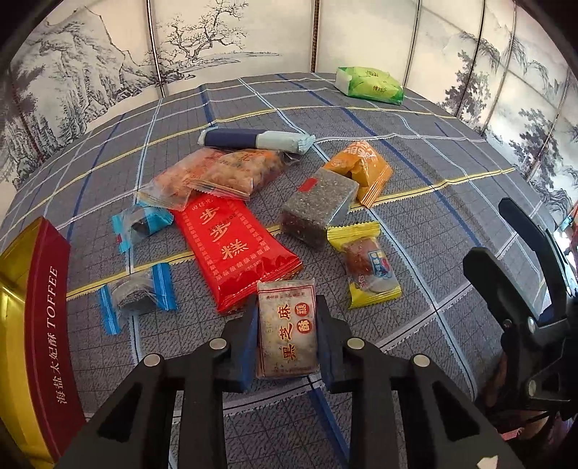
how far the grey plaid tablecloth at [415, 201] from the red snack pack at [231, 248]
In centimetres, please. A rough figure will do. ~18 cm
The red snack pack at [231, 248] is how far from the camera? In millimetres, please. ~142 mm
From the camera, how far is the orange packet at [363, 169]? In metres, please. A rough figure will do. ~0.17 m
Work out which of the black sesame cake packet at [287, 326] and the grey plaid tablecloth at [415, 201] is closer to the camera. The black sesame cake packet
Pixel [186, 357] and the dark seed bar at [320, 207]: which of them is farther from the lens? The dark seed bar at [320, 207]
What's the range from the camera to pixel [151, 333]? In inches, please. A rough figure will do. ~5 in
